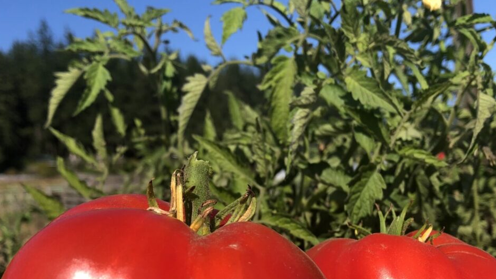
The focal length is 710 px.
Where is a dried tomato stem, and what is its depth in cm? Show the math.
Pixel: (200, 199)
Endpoints: (148, 183), (253, 215)
Span in pixels = √((253 − 148)² + (215 − 183)²) = 110 px
Physical span ≈ 4.5 cm
Distance = focal length × physical span / span in pixels = 710 × 4.5 / 110 = 29.0 cm
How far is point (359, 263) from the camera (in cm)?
33.2
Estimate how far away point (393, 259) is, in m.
0.330
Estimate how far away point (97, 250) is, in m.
0.263
